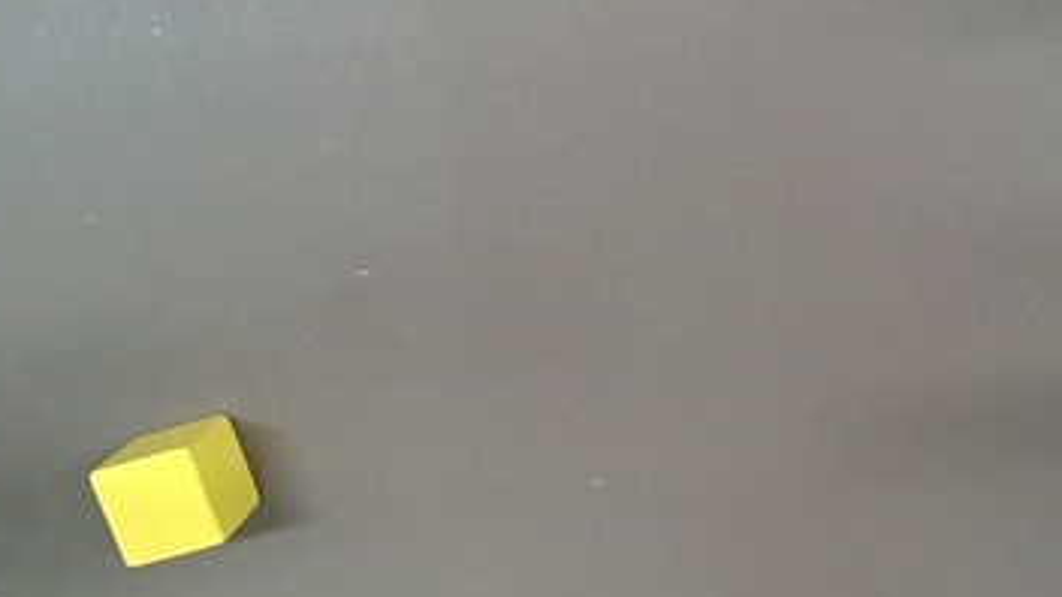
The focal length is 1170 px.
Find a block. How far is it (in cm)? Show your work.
Position in the image: (179, 486)
Opposite edges: (106, 518), (248, 466)
Size in pixels = √((248 − 106)² + (518 − 466)²) = 151 px
Real size ≈ 6.6 cm
Distance from the camera = focal length × real size / size in pixels = 1170 × 6.6 / 151 = 51.1 cm
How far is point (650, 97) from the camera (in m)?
0.536
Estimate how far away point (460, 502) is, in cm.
57.9
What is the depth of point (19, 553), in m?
0.587
